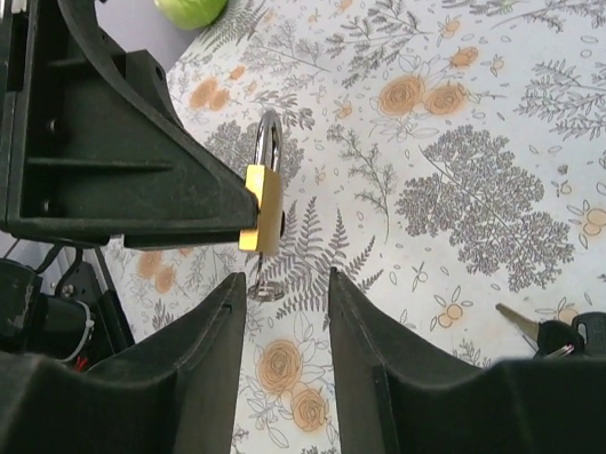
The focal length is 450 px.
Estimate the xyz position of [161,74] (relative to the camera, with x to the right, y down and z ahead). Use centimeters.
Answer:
(-7.4, -8.0, 23.3)

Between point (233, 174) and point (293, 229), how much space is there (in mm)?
224

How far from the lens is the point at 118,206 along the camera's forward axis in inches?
6.27

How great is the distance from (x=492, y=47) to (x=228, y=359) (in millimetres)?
333

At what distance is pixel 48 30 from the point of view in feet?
0.520

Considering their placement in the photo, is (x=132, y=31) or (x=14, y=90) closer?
(x=14, y=90)

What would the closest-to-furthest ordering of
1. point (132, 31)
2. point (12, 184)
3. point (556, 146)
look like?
point (12, 184)
point (556, 146)
point (132, 31)

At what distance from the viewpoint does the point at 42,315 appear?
0.432 meters

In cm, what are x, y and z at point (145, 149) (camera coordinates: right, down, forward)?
(-5.7, -2.8, 16.0)

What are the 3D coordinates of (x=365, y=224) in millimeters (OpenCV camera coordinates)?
(47, -2, 341)

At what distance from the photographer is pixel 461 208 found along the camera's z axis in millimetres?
304

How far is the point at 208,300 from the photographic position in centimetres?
11.5

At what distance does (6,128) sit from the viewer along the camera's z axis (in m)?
0.151

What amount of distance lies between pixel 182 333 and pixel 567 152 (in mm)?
274

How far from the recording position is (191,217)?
0.157m

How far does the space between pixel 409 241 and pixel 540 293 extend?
0.289ft

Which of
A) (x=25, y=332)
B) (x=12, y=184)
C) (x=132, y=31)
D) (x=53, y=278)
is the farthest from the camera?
(x=132, y=31)

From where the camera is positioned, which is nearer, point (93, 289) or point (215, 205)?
point (215, 205)

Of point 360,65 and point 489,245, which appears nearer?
point 489,245

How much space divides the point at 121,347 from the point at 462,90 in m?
0.390

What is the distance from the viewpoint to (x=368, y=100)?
0.392 metres

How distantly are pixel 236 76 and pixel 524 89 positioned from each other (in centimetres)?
32.8

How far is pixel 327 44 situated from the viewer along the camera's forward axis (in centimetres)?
45.5
